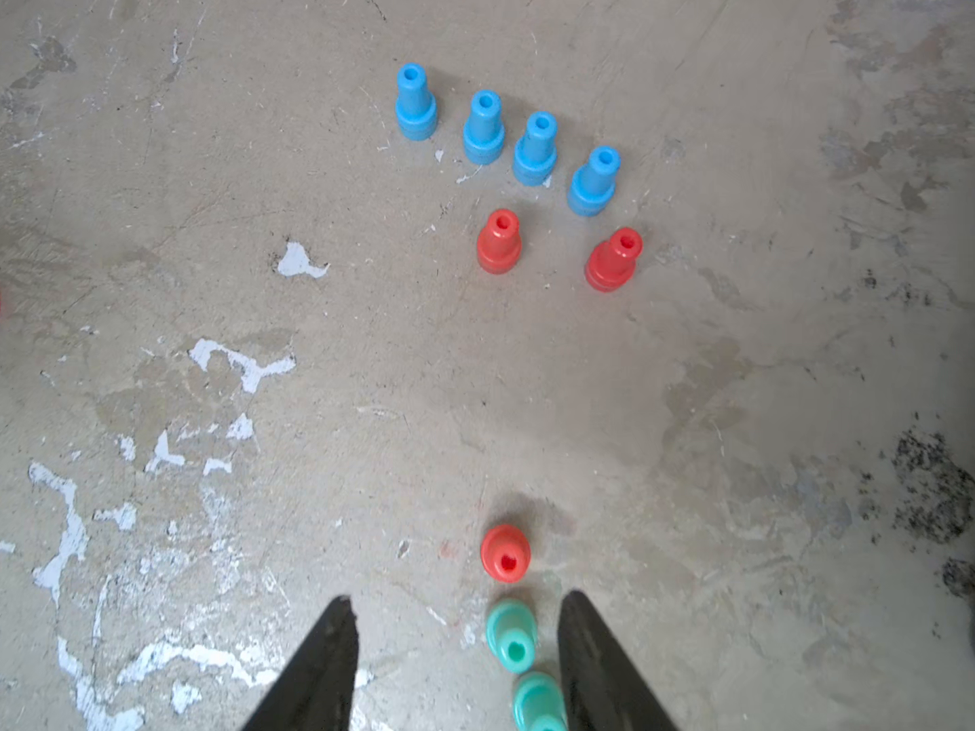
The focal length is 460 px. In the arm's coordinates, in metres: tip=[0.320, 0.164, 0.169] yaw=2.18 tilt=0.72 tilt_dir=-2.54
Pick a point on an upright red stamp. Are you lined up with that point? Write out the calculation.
Upright red stamp: pixel (504, 552)
Spot straight below the gripper: (455, 539)
Offset right in the image ≈ 0.023 m
Offset up in the image ≈ -0.002 m
Image right, in the arm's axes = (cos(yaw), sin(yaw)) = (cos(2.18), sin(2.18)) = (-0.572, 0.820)
Image up, in the arm's axes = (-sin(yaw), cos(yaw)) = (-0.820, -0.572)
Move = offset right × image right + offset up × image up = 0.023 × (-0.572, 0.820) + (-0.002) × (-0.820, -0.572) = (-0.012, 0.020) m
New position = tip + move = (0.320, 0.164) + (-0.012, 0.020) = (0.308, 0.184) m
Length of the move = √((-0.012)² + 0.020²) = 0.023 m
Lined up (within 0.02 m)? 0.023 ≥ 0.02, so no
